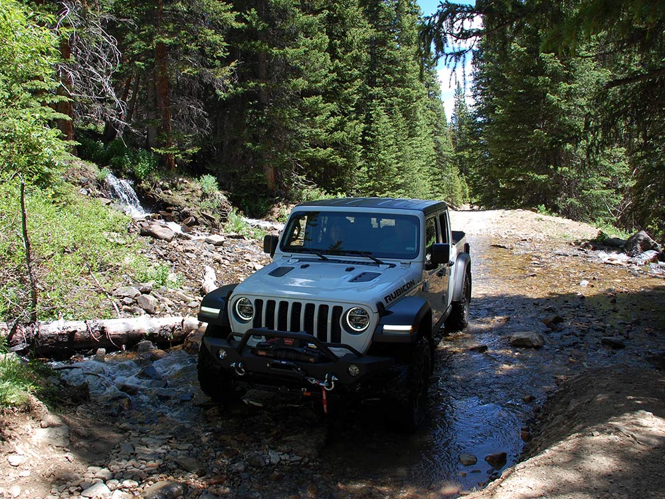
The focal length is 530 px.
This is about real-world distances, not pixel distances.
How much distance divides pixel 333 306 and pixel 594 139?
6.29 m

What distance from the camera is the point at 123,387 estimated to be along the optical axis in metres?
6.36

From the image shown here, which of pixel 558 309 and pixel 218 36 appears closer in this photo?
pixel 558 309

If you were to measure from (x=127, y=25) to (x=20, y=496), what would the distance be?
59.4ft

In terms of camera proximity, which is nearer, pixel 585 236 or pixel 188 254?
pixel 188 254

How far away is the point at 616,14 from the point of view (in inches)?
210

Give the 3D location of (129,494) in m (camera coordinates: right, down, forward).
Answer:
(-1.62, 1.96, 4.17)

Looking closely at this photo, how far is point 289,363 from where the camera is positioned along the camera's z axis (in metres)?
4.81

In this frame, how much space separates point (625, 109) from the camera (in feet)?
28.1

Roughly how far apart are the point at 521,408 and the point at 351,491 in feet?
8.76

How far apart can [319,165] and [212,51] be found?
8698mm

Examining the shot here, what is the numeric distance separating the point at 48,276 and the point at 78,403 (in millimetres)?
3197

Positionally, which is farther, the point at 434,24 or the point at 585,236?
the point at 585,236

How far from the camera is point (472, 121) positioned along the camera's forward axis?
4252 centimetres

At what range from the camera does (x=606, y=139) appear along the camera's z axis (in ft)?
29.3

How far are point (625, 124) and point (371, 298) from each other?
6.43 metres

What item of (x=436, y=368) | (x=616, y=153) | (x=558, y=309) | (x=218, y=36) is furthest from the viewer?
(x=616, y=153)

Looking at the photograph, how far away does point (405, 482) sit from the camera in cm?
462

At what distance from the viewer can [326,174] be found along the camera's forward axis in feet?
93.6

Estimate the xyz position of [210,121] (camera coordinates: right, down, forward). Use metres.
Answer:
(-5.36, -5.61, 23.03)

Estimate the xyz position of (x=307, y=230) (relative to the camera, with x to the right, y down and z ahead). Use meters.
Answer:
(-0.32, -0.24, 6.60)

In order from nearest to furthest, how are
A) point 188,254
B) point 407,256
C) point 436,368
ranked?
point 407,256
point 436,368
point 188,254

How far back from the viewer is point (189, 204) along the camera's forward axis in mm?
18454
